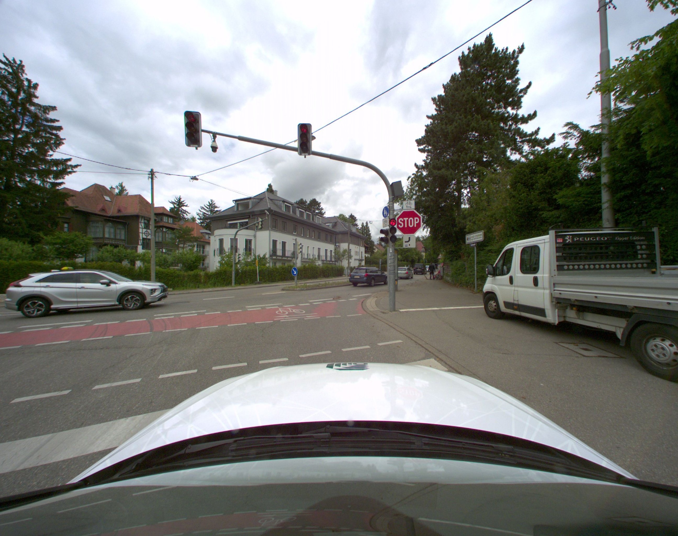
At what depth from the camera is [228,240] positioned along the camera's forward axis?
35.1m

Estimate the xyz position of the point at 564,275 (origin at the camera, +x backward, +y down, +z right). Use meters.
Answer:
(-5.09, 0.18, 4.42)

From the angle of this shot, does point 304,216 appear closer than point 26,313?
No

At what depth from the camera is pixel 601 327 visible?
4462mm

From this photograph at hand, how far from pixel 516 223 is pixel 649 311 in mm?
7599

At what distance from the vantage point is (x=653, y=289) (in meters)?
3.34

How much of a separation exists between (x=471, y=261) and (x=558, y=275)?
33.0 ft

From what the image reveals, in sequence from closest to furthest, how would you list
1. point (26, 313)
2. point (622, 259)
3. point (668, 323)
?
1. point (668, 323)
2. point (622, 259)
3. point (26, 313)

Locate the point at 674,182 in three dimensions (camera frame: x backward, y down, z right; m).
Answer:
(-5.62, -1.83, 7.32)

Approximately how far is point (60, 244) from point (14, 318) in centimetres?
2326

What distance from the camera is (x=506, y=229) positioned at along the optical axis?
37.4 ft

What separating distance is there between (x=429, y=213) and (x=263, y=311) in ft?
50.4

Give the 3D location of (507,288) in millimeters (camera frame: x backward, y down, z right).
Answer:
(-6613, 576, 4262)

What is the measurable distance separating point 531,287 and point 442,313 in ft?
9.37

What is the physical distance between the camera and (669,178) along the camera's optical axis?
5684 mm

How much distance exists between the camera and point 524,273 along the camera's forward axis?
592cm

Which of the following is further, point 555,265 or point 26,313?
point 26,313

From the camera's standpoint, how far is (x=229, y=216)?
38.7 m

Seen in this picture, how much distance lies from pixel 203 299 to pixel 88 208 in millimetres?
43622

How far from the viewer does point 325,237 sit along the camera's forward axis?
51.3 meters

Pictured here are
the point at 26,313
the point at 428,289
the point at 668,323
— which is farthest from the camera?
the point at 428,289

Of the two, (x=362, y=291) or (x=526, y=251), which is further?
(x=362, y=291)

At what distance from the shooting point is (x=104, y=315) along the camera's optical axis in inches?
348
